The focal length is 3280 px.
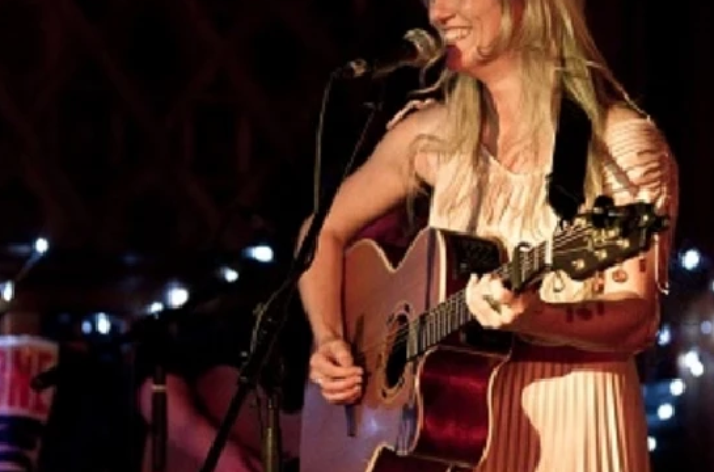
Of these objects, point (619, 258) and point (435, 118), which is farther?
point (435, 118)

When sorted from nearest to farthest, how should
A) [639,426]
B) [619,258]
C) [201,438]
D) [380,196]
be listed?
[619,258] < [639,426] < [380,196] < [201,438]

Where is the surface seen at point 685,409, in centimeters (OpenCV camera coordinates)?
(98, 51, 973)

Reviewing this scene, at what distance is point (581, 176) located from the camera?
14.0 feet

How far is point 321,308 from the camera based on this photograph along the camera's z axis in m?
5.71

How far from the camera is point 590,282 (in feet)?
13.5

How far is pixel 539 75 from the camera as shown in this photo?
4.61 metres

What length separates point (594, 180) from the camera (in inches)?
169

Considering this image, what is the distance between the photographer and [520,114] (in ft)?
15.3

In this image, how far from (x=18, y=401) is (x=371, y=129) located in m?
3.51

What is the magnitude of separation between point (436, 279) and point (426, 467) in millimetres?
271

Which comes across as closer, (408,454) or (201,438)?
(408,454)

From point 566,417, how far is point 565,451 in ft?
0.15

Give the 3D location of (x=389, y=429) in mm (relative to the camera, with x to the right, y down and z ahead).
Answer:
(50, 295, 4998)

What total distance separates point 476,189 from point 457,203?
6cm

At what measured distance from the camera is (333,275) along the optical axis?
5750mm

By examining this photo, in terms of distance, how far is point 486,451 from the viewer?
4503 millimetres

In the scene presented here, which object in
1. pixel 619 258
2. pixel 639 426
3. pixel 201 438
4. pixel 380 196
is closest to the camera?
pixel 619 258

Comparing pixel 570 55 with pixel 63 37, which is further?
pixel 63 37

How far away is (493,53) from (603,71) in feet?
0.62

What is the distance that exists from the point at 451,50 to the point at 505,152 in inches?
6.8

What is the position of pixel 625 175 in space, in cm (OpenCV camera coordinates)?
(35, -8, 431)

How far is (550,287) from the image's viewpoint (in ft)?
13.5
